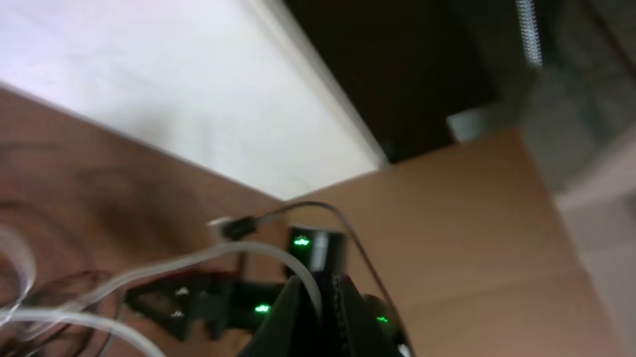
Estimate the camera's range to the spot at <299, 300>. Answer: 81 millimetres
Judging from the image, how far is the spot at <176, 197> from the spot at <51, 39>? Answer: 356 millimetres
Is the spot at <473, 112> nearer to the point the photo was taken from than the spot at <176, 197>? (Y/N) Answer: N
